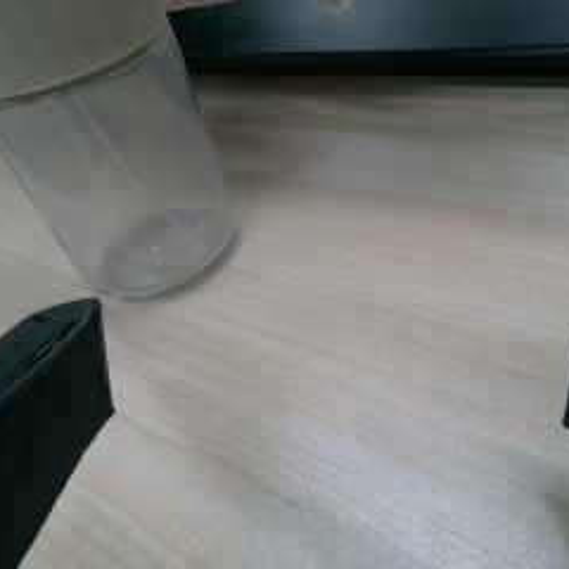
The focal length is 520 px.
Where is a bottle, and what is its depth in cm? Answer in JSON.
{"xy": [67, 72], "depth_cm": 12.9}
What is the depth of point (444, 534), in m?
0.111
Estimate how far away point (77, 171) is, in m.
0.147
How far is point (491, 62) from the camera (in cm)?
23.3
